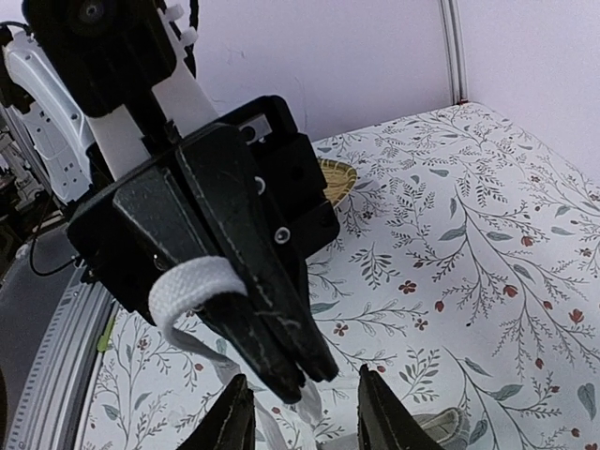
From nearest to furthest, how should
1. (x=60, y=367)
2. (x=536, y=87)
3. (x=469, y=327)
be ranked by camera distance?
(x=469, y=327), (x=60, y=367), (x=536, y=87)

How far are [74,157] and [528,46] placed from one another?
0.70 metres

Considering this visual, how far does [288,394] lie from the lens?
2.09 inches

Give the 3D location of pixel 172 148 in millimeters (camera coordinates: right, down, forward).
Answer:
(-45, -26, 103)

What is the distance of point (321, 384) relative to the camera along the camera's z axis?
0.25m

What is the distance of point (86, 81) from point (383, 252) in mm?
324

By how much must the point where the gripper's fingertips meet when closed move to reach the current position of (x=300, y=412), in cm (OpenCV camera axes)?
(-0.2, 9.9, 13.1)

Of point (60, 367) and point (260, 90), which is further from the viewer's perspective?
point (260, 90)

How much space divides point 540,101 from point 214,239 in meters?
0.55

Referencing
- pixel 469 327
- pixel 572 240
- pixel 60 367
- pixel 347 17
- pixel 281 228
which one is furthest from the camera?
pixel 347 17

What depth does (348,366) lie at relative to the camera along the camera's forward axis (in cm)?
25.9

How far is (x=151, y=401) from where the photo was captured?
0.27m

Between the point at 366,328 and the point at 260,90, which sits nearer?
the point at 366,328

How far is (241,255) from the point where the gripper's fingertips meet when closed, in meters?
0.06

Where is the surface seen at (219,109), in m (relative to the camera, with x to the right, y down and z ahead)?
(-0.172, -0.240, 0.632)

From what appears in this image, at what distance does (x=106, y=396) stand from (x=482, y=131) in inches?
26.88

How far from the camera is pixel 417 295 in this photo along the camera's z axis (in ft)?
0.96

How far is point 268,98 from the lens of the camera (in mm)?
124

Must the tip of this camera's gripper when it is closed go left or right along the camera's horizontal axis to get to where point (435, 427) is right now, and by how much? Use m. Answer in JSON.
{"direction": "right", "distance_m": 0.075}

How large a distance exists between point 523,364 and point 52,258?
0.86m

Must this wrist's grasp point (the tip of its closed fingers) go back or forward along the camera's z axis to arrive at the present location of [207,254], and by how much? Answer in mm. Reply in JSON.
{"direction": "back", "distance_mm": 23}

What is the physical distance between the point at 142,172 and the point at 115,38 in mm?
44

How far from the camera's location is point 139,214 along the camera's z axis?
82 mm

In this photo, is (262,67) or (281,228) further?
(262,67)

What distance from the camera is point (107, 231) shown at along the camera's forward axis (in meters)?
0.10

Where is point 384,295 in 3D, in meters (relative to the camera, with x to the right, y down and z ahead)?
(0.083, 0.072, 0.305)

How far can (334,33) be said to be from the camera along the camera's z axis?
55.4 centimetres
